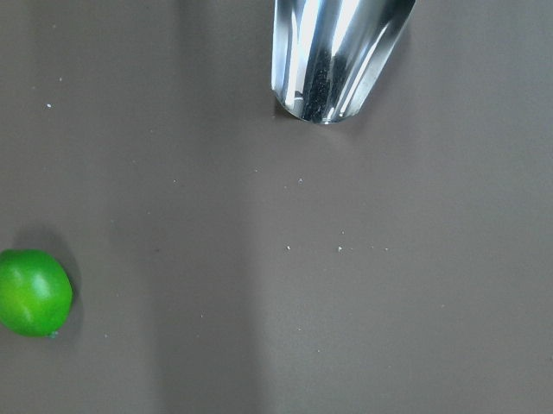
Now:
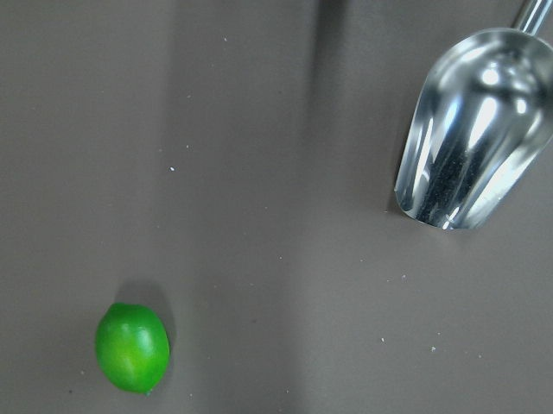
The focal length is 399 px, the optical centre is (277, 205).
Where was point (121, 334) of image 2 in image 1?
[12, 278]
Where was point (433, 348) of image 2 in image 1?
[339, 248]
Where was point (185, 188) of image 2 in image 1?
[65, 123]
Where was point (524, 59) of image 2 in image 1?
out of view
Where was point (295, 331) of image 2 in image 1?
[201, 253]
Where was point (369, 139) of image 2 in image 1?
[245, 45]
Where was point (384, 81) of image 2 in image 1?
out of view
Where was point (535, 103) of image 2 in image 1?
out of view
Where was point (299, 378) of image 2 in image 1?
[212, 300]
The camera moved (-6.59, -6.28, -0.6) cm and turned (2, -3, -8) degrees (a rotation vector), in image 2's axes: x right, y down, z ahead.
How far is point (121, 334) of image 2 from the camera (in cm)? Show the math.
Match in image 1: (12, 278)
Lens distortion: small
Without the rotation = (12, 278) rotated by (-2, 3, 8) degrees = (32, 255)
Parallax in x = 32 - 121 = -89 px
Pixels from centre = 32 - 277 = -245 px
Depth = (focal length × move right - pixels from centre × move ahead) / parallax = (399 × (-6.59) - (-245) × (-0.6)) / (-89) = (-2629.41 - 147) / (-89) = -2776.41 / (-89) = 31.2 cm
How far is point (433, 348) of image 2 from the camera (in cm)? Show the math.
Match in image 1: (339, 248)
Lens distortion: small
Without the rotation = (339, 248) rotated by (-2, 3, 8) degrees = (353, 272)
Parallax in x = 353 - 433 = -80 px
Pixels from centre = 353 - 277 = 76 px
Depth = (focal length × move right - pixels from centre × move ahead) / parallax = (399 × (-6.59) - 76 × (-0.6)) / (-80) = (-2629.41 - (-45.6)) / (-80) = -2583.81 / (-80) = 32.3 cm
